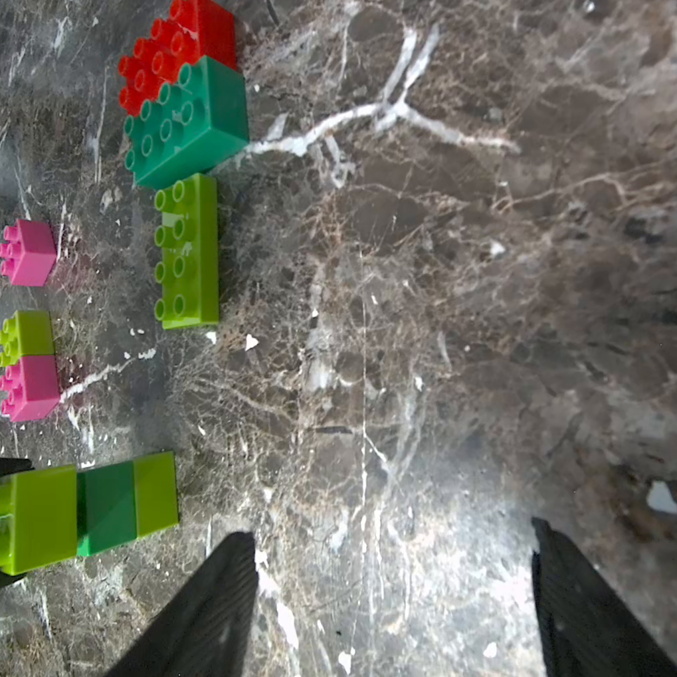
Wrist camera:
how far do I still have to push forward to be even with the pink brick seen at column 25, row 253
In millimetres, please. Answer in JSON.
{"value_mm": 220}

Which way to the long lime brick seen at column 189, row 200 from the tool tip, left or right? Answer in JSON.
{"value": "left"}

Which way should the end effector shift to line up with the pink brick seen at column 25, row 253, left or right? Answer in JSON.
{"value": "left"}

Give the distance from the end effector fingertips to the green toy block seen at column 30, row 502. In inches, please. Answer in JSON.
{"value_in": 5.9}

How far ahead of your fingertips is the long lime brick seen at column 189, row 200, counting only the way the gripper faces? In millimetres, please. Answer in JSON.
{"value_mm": 136}

